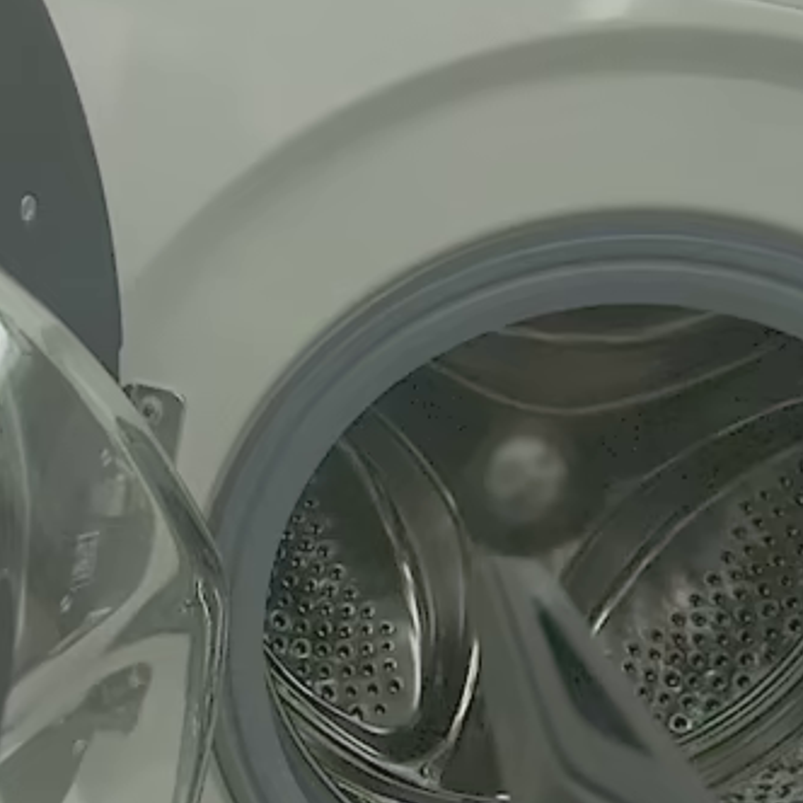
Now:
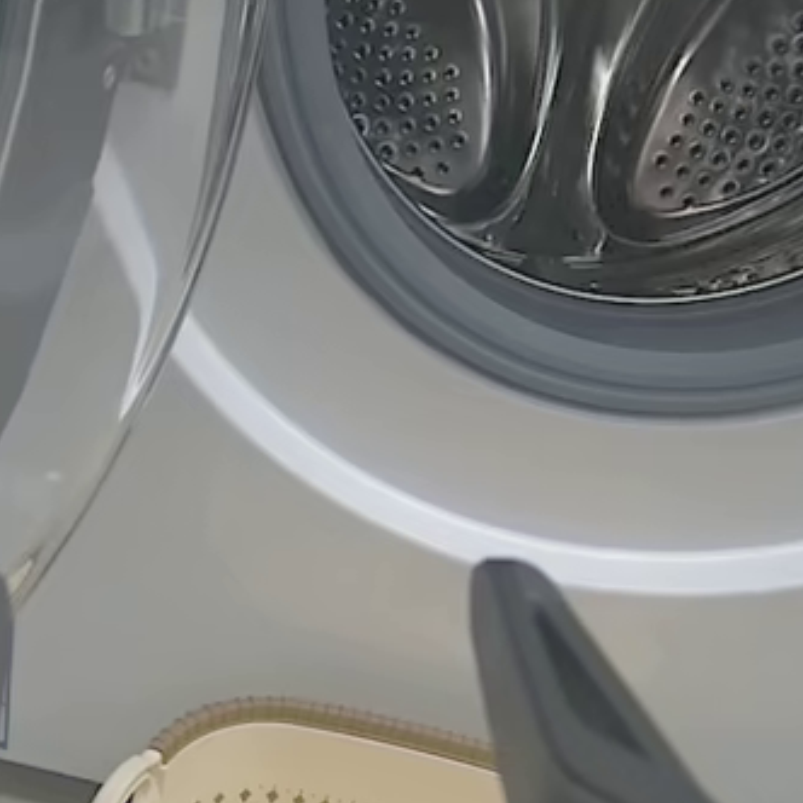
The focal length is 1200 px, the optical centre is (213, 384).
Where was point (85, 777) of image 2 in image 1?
out of view
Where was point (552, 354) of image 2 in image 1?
out of view
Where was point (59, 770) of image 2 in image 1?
out of view
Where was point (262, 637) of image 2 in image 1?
out of view
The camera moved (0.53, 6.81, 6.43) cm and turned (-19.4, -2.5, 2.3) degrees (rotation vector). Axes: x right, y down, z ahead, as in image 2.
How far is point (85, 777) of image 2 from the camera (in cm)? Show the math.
Match in image 1: out of view, so can't triangulate
Depth ≈ 61.5 cm
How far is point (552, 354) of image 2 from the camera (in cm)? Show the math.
Match in image 1: out of view, so can't triangulate
Depth ≈ 44.6 cm
